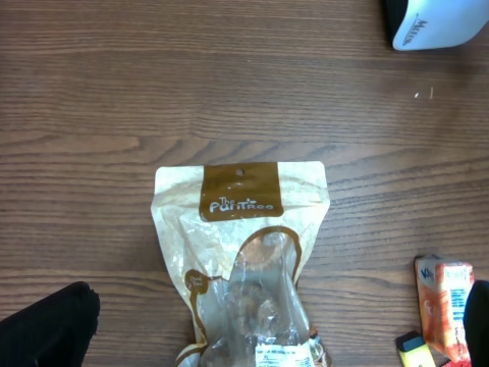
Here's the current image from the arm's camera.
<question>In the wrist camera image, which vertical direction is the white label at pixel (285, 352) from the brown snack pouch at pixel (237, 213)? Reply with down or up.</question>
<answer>Down</answer>
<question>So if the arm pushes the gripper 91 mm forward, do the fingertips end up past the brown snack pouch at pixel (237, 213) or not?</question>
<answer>No</answer>
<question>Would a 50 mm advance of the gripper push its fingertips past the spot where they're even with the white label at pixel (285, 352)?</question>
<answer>No</answer>
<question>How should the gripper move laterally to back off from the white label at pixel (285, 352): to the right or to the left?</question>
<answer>Left</answer>
